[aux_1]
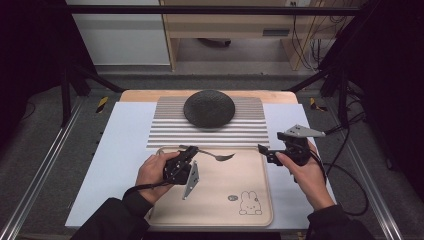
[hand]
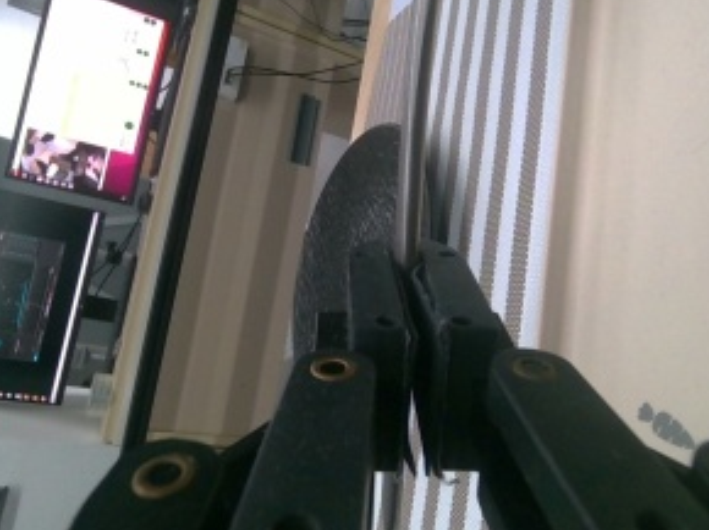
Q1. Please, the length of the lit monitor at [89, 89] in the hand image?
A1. Best guess, 23.0in.

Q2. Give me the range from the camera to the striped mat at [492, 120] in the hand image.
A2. Close to 11.6in.

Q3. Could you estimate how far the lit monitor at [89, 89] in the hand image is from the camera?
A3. Estimated at 62.2in.

